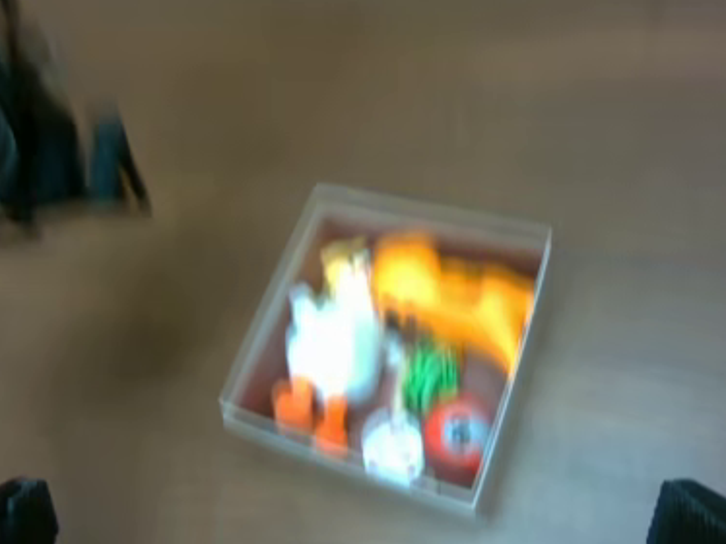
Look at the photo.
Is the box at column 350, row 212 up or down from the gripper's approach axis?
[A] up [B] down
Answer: B
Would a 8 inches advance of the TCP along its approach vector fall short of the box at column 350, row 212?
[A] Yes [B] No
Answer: A
